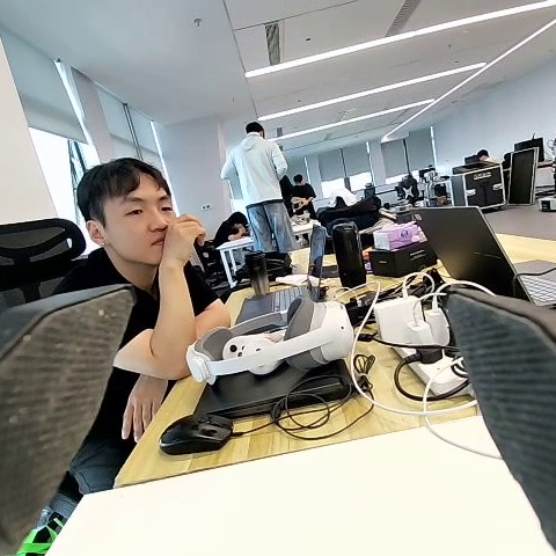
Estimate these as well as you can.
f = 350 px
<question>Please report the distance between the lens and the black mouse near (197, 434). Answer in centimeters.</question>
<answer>48.8 cm, roughly.</answer>
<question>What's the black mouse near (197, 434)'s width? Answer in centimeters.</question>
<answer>5.2 cm or so.</answer>
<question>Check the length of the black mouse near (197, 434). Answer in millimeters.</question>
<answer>Best guess, 101 mm.</answer>
